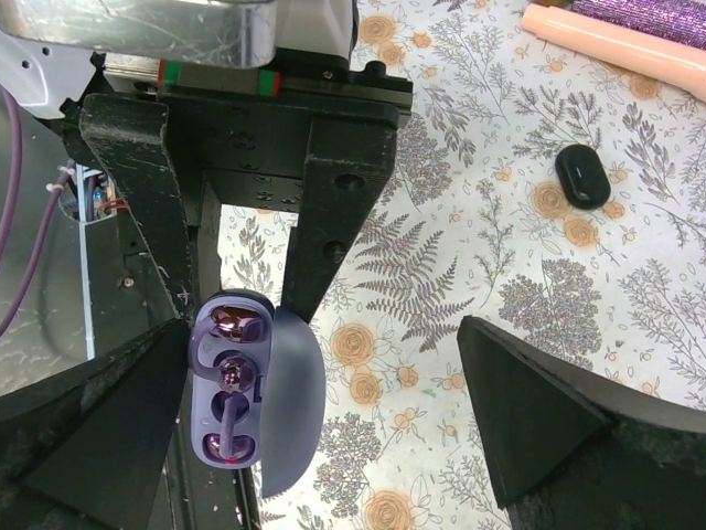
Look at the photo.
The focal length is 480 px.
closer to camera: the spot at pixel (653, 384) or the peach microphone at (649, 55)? the spot at pixel (653, 384)
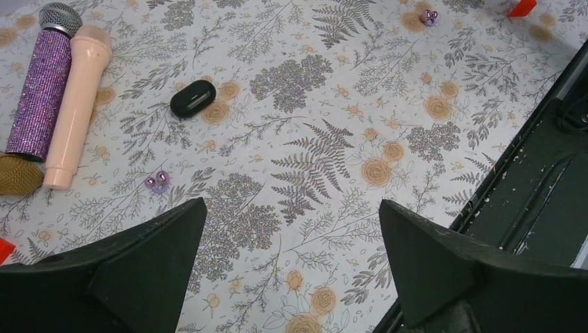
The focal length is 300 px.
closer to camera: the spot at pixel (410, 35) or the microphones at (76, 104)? the microphones at (76, 104)
